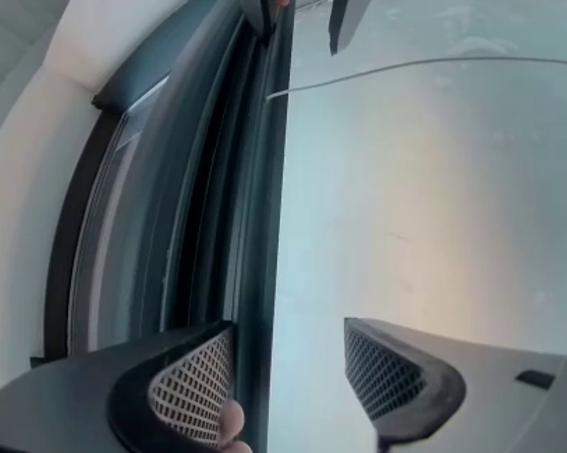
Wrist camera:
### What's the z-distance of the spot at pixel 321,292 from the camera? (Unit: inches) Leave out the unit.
6.2

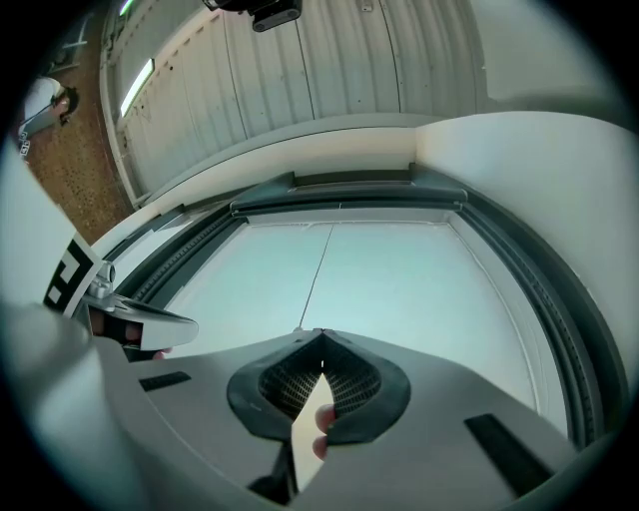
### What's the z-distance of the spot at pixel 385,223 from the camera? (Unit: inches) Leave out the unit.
17.9

